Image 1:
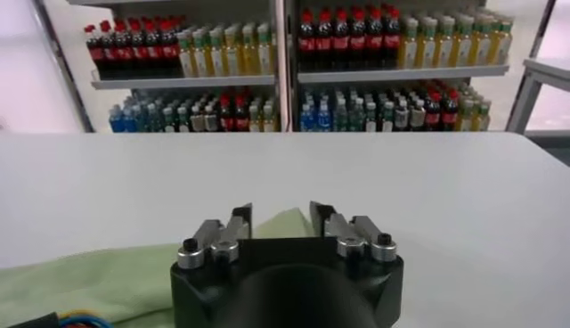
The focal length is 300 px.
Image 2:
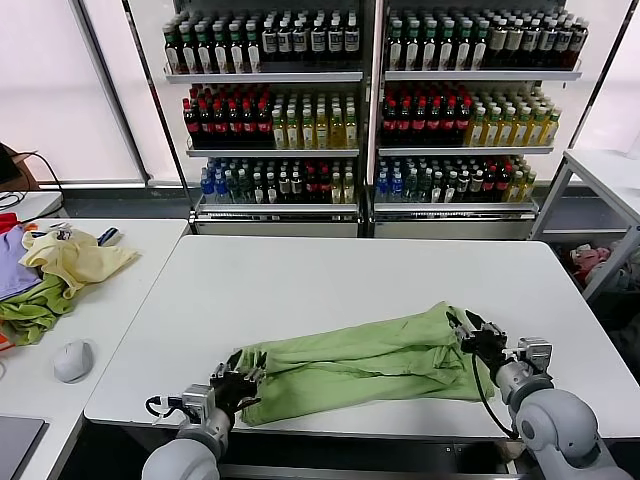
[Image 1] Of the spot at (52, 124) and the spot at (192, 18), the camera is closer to the spot at (192, 18).
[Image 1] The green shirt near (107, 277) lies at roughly 28 centimetres from the camera.
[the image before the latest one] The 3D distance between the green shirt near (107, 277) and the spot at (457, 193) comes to 41 centimetres.
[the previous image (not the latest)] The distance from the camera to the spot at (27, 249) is 33 centimetres.
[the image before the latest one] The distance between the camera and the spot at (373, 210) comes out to 36 centimetres.
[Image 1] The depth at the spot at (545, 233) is 32 centimetres.
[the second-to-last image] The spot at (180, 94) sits 165 centimetres from the camera.
